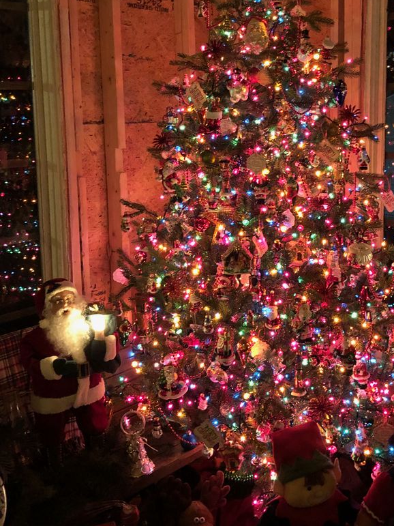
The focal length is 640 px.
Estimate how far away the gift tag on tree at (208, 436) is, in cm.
302.1
